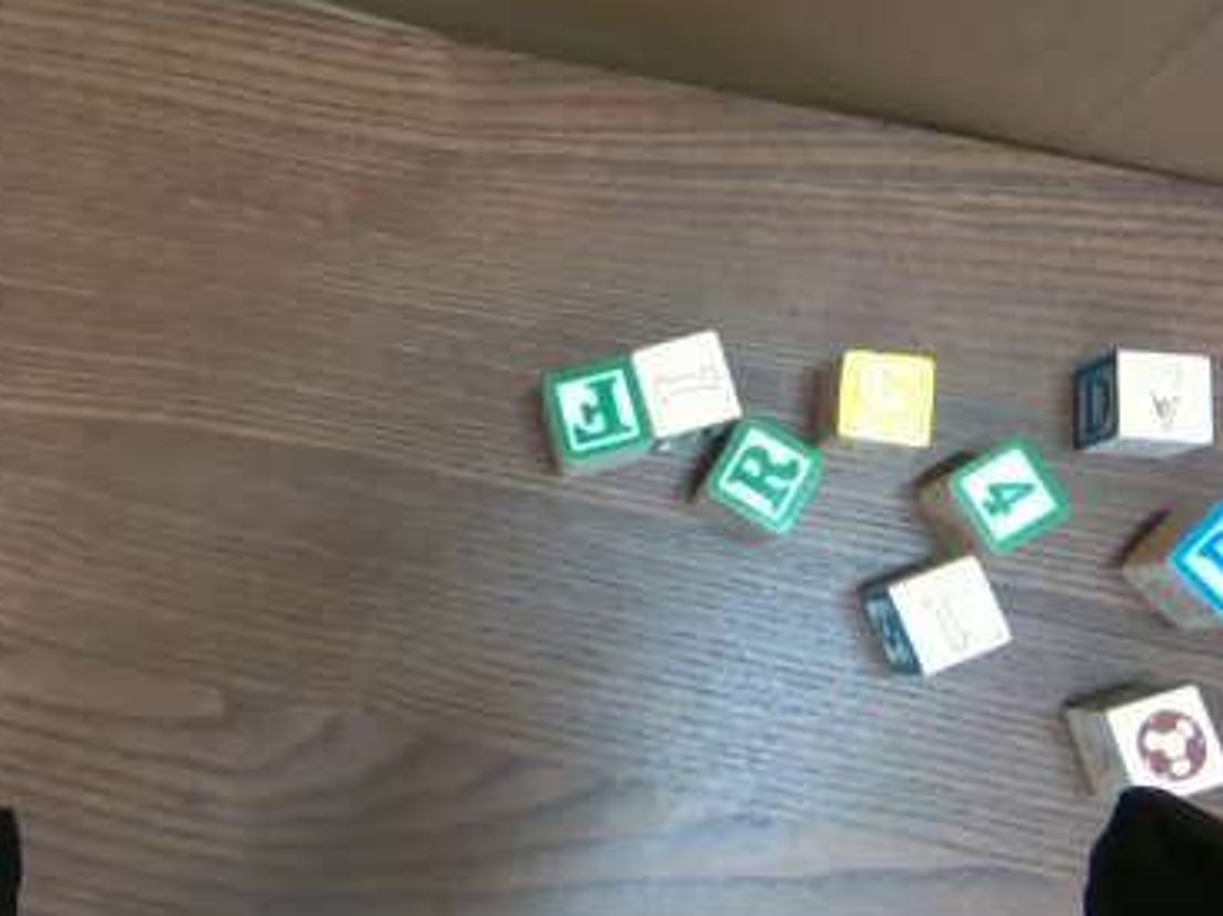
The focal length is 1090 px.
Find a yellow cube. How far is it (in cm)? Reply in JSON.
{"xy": [884, 401], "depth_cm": 35.5}
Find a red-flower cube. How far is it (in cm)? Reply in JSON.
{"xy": [1168, 744], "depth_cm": 33.4}
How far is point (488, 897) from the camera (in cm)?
35.6
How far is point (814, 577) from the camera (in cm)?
37.5
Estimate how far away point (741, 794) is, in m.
0.362
